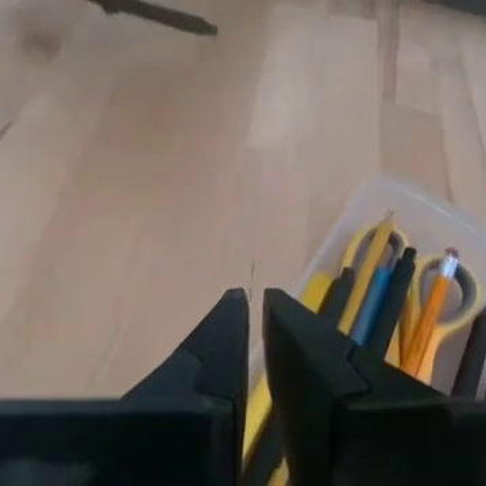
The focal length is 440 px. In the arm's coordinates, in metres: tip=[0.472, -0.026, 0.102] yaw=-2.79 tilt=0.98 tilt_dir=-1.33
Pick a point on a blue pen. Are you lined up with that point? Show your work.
Blue pen: at (362, 328)
Spot straight below the gripper: (200, 416)
Offset right in the picture ≈ 0.075 m
Offset up in the picture ≈ 0.040 m
Picture right, in the arm's axes = (cos(yaw), sin(yaw)) = (cos(-2.79), sin(-2.79)) = (-0.939, -0.344)
Picture up, in the arm's axes = (-sin(yaw), cos(yaw)) = (0.344, -0.939)
Move = offset right × picture right + offset up × picture up = 0.075 × (-0.939, -0.344) + 0.040 × (0.344, -0.939) = (-0.057, -0.063) m
Goal = tip + move = (0.472, -0.026) + (-0.057, -0.063) = (0.415, -0.089) m
Length of the move = √((-0.057)² + (-0.063)²) = 0.085 m
Lined up (within 0.02 m)? 0.085 ≥ 0.02, so no
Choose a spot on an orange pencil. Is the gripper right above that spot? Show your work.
Orange pencil: at (420, 343)
Spot straight below the gripper: (200, 416)
Offset right in the picture ≈ 0.104 m
Offset up in the picture ≈ 0.033 m
Picture right, in the arm's axes = (cos(yaw), sin(yaw)) = (cos(-2.79), sin(-2.79)) = (-0.939, -0.344)
Picture up, in the arm's axes = (-sin(yaw), cos(yaw)) = (0.344, -0.939)
Move = offset right × picture right + offset up × picture up = 0.104 × (-0.939, -0.344) + 0.033 × (0.344, -0.939) = (-0.086, -0.067) m
Goal = tip + move = (0.472, -0.026) + (-0.086, -0.067) = (0.386, -0.093) m
Length of the move = √((-0.086)² + (-0.067)²) = 0.109 m
Lined up (within 0.02 m)? 0.109 ≥ 0.02, so no
